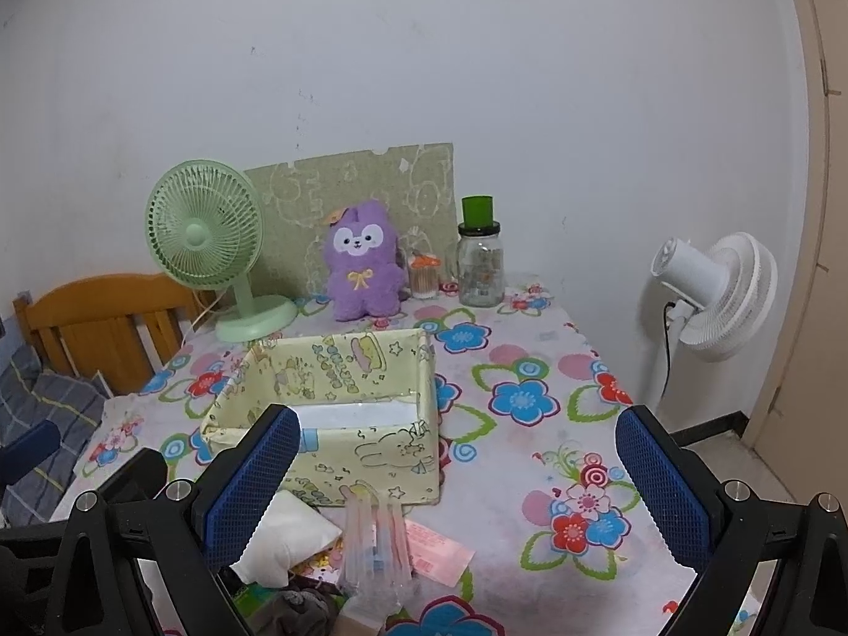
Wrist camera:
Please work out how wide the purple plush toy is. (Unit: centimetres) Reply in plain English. That'd be about 13.2 cm.
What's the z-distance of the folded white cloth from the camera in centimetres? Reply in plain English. The depth is 20.3 cm.
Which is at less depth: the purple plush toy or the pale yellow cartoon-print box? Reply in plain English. That's the pale yellow cartoon-print box.
